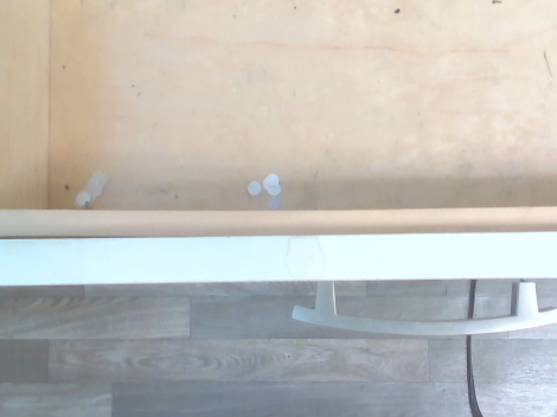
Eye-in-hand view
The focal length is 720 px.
Q: is the spot at (153, 79) further away than 200 mm from cam
A: yes
Q: Say whether the spot at (215, 84) sits closer to the lens than the spot at (132, 276) does.
A: no
Q: How far does the spot at (218, 171) lie from the point of view of this shot? Reply in plain English.
A: It's 421 mm away.
Q: Tell me the distance from the viewpoint to the spot at (426, 273). Reply in plain English.
A: Close to 308 mm.
Q: How far into the scene is the spot at (159, 70), counting from the camera? Reply in plain English.
A: Maybe 428 mm.
